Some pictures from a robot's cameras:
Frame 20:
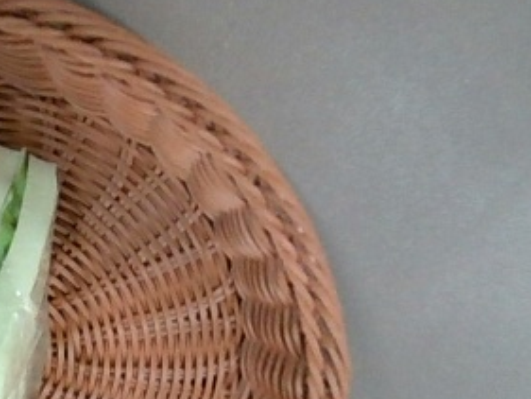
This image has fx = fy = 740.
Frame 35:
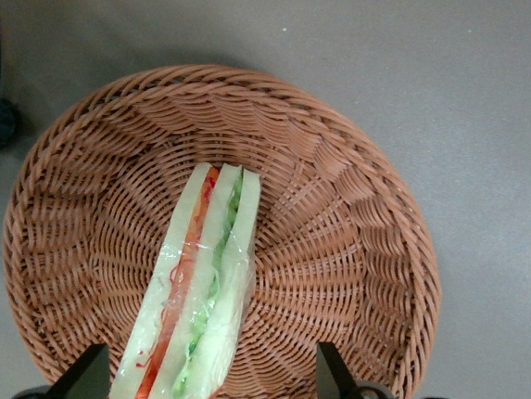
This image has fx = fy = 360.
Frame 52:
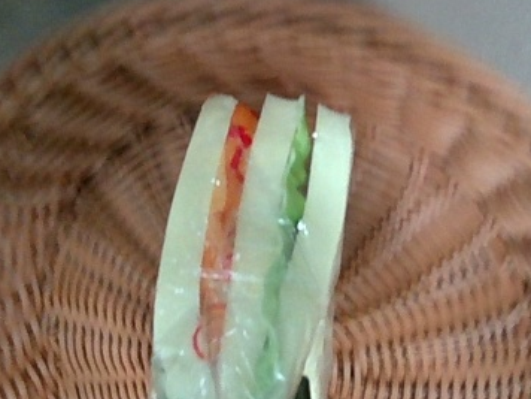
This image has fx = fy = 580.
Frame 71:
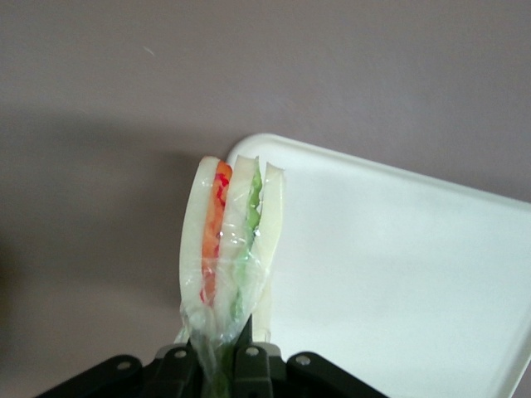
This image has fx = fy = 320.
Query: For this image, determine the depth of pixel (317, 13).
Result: roughly 26.3 centimeters
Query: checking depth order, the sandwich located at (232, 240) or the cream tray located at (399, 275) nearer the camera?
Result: the sandwich
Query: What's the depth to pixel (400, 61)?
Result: roughly 27.9 centimeters
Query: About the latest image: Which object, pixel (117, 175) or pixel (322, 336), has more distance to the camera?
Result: pixel (322, 336)
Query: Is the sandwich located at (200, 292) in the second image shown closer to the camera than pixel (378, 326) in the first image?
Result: yes
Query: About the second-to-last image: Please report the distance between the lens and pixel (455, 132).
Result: roughly 17.9 centimeters
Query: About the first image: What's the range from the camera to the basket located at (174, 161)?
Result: roughly 27.8 centimeters
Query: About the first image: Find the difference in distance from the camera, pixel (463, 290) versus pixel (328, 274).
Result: roughly 6.0 centimeters
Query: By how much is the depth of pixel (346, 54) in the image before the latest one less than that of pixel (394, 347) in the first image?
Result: 15.2 centimeters
